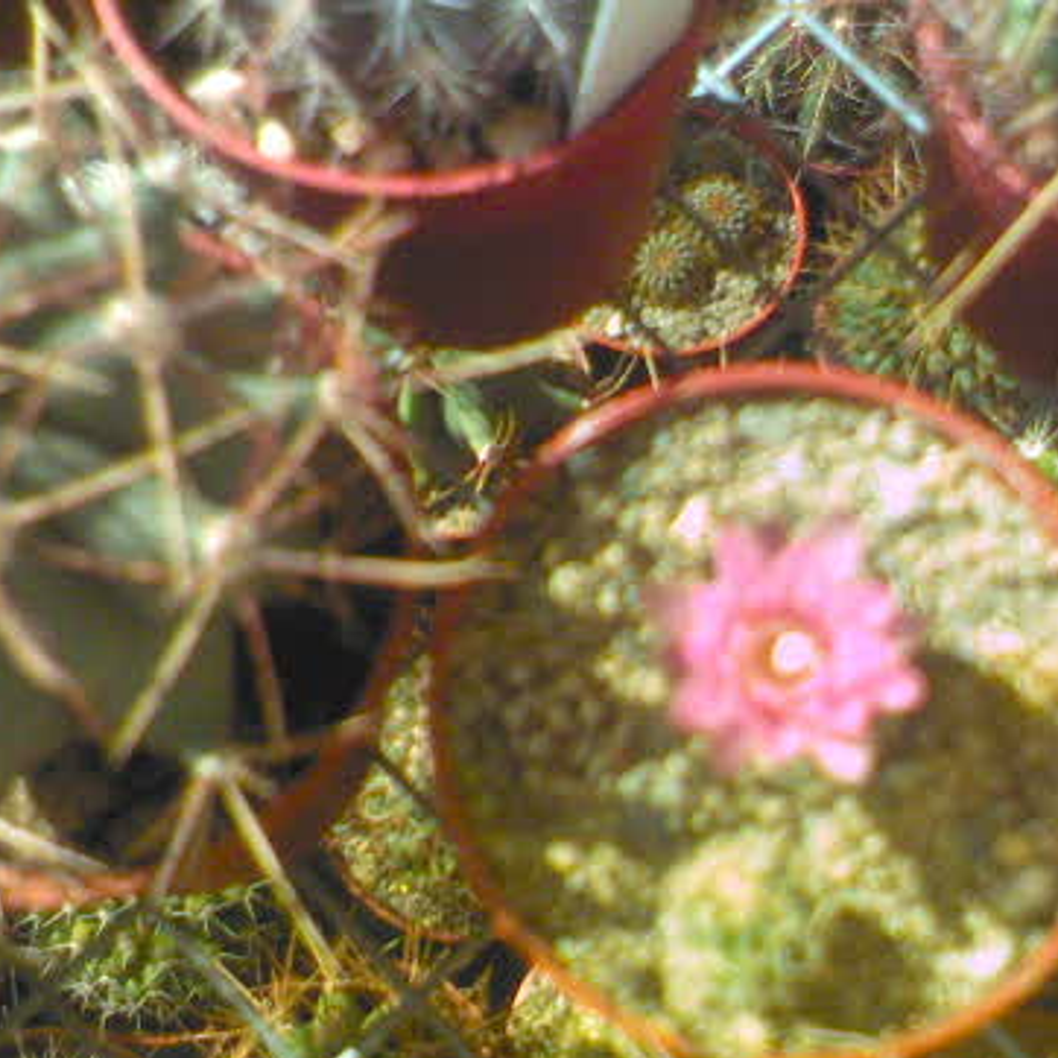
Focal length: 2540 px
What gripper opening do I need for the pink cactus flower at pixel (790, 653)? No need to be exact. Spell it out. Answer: one inch
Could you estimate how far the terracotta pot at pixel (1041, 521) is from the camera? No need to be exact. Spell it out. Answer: ten inches
